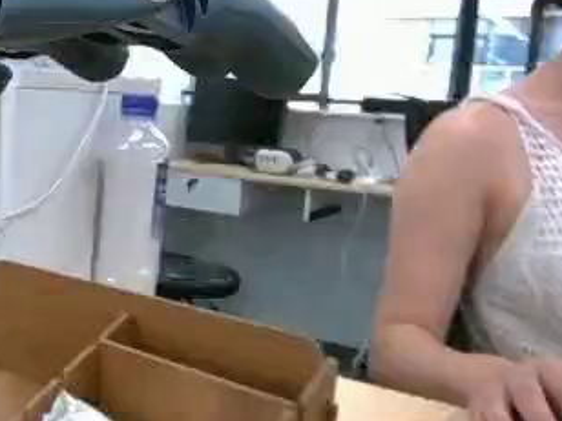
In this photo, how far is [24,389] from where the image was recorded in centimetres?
38.1

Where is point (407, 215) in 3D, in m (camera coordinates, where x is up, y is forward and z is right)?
(-0.006, 0.836, 0.121)

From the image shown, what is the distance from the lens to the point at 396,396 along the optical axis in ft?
2.158

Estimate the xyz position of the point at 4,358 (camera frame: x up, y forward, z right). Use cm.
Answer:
(-7.8, 39.3, -14.5)

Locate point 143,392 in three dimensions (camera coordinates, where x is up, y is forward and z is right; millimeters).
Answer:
(-77, 326, -58)

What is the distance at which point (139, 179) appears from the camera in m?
0.647

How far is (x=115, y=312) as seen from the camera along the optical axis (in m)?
0.359

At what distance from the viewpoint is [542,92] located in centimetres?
86.6

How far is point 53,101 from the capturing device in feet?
1.979

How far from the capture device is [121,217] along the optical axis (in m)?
0.652

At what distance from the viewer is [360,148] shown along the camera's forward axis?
243.7 centimetres

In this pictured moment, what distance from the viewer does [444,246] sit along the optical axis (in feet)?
2.681
